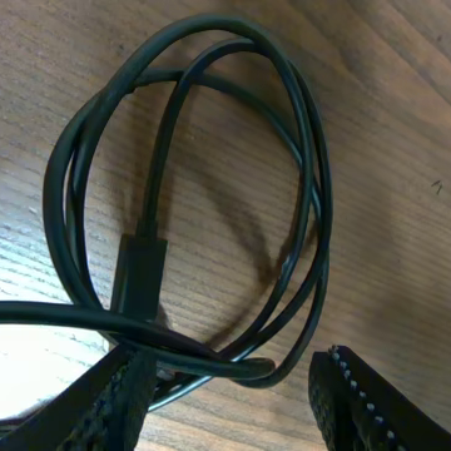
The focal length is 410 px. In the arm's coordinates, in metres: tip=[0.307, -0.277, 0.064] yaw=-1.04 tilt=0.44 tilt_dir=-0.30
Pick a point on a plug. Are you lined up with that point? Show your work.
Plug: pixel (142, 266)
Going straight down, the gripper lands at: (170, 281)
Error right in the image ≈ -0.012 m
Error up in the image ≈ 0.009 m
Image right, in the arm's axes = (cos(yaw), sin(yaw)) = (cos(-1.04), sin(-1.04)) = (0.506, -0.862)
Image up, in the arm's axes = (-sin(yaw), cos(yaw)) = (0.862, 0.506)
Move = error right · image right + error up · image up = -0.012 · (0.506, -0.862) + 0.009 · (0.862, 0.506) = (0.002, 0.015) m
New position = tip + move = (0.307, -0.277) + (0.002, 0.015) = (0.309, -0.262) m
Length of the move = √(0.002² + 0.015²) = 0.015 m
Lined up (within 0.02 m)? 0.015 < 0.02, so yes
